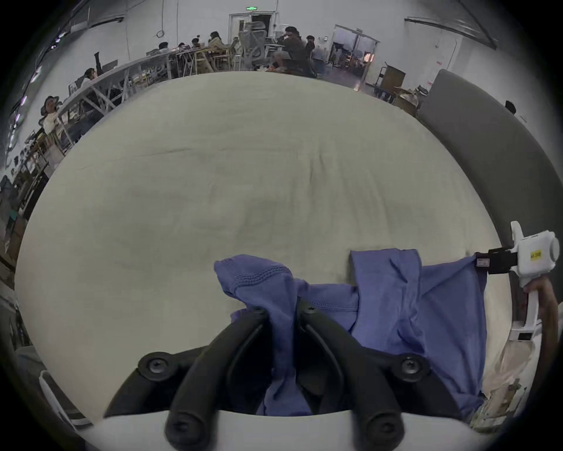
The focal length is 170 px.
camera range to the spot at pixel <400, 114> - 702mm
dist the spot at pixel <393, 116> to the spot at pixel <398, 122> - 83mm
the spot at pixel <393, 116> vs the spot at pixel <218, 87> nearer - The spot at pixel <218, 87>
the spot at pixel <403, 102> distance to camera - 2566mm
the spot at pixel <203, 91> distance from lens - 467mm
